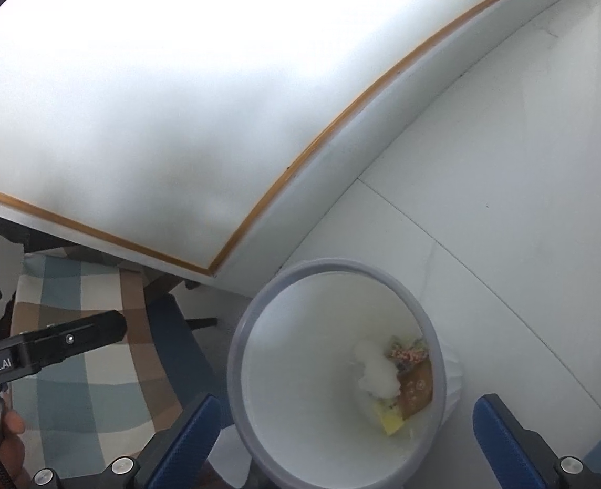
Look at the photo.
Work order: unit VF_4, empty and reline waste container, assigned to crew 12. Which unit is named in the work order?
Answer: The work order names unit VF_4.
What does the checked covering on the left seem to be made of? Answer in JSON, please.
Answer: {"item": "checked covering", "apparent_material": "fabric"}
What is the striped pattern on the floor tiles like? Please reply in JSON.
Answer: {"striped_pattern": false, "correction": "The floor tiles are not striped; they are plain and pale with thin dark joints."}
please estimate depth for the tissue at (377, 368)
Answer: That's 39.1 cm.
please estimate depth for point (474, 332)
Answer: Maybe 35.1 cm.
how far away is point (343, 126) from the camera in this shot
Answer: About 46.7 cm.
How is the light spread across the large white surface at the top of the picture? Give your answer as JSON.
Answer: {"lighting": "uneven", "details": "bright, washed-out glare toward the top, with dimmer greyish shadows lower down"}
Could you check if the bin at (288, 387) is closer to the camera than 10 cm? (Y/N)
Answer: N.
